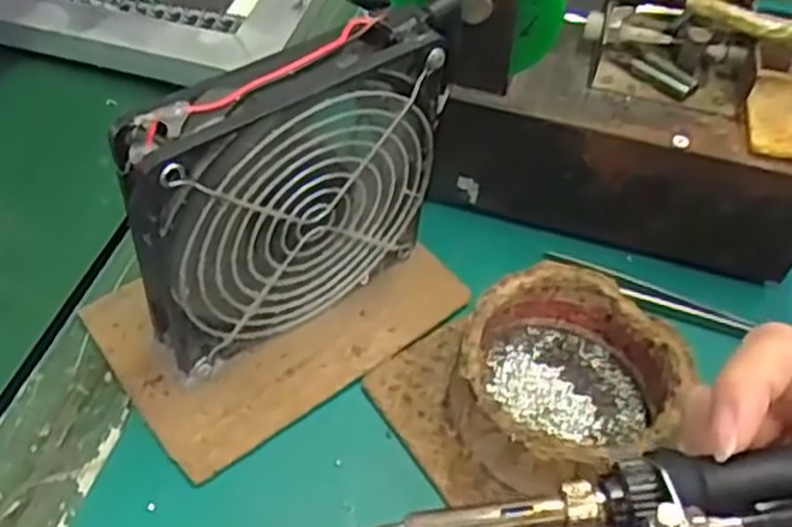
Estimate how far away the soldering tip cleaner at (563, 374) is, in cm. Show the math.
Edges: (458, 363), (694, 363)
Physical size ≈ 9.0 cm
Size in pixels = 694 - 458 = 236 px
Focal length ≈ 800 px
Depth = focal length · physical size / size in pixels = 800 · 9.0 / 236 = 30.5 cm
